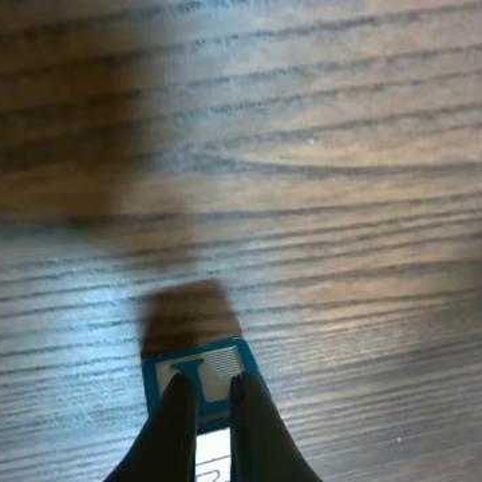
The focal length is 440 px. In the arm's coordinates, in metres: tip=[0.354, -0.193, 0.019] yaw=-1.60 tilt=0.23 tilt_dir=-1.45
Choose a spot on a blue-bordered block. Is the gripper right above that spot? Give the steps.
Blue-bordered block: at (213, 362)
Where the gripper would land: (182, 325)
Error right in the image ≈ 0.007 m
Error up in the image ≈ -0.007 m
Image right, in the arm's axes = (cos(yaw), sin(yaw)) = (cos(-1.60), sin(-1.60)) = (-0.029, -1.000)
Image up, in the arm's axes = (-sin(yaw), cos(yaw)) = (1.000, -0.029)
Move = error right · image right + error up · image up = 0.007 · (-0.029, -1.000) + (-0.007) · (1.000, -0.029) = (-0.007, -0.007) m
New position = tip + move = (0.354, -0.193) + (-0.007, -0.007) = (0.347, -0.200) m
Length of the move = √((-0.007)² + (-0.007)²) = 0.010 m
Lined up (within 0.02 m)? 0.010 < 0.02, so yes
